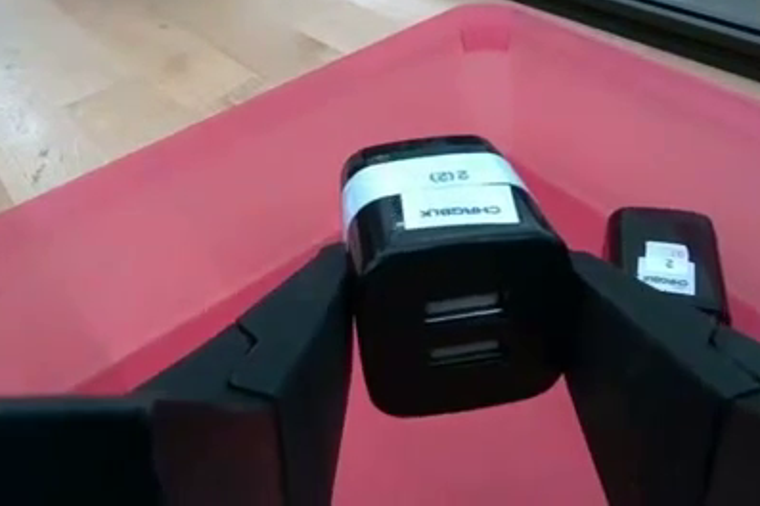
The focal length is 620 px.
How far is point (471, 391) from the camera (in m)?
0.097
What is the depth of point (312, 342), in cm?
7.0
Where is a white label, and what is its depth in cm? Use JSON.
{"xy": [475, 206], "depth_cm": 9.4}
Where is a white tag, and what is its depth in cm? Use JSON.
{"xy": [667, 273], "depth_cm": 17.5}
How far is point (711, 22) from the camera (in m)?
0.318
